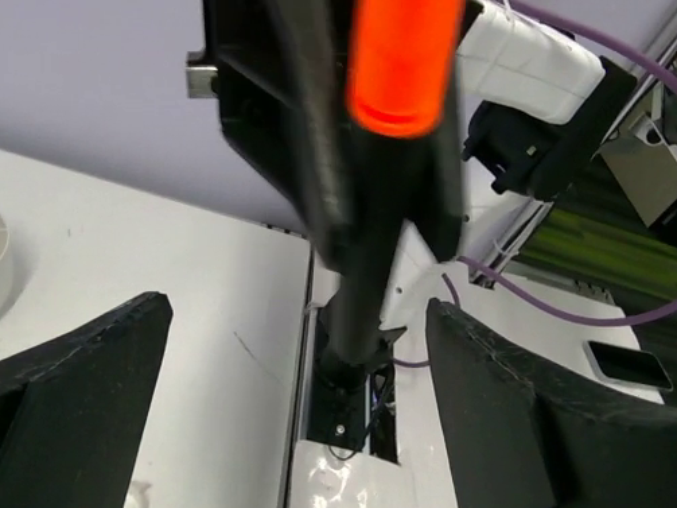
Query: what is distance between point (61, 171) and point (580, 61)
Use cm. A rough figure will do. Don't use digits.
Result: Seventy centimetres
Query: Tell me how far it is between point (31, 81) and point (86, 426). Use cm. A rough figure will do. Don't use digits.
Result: Seventy-nine centimetres
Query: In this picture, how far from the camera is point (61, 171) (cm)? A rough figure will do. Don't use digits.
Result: Seventy-seven centimetres
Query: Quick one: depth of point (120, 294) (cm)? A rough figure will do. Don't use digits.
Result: Sixty-five centimetres
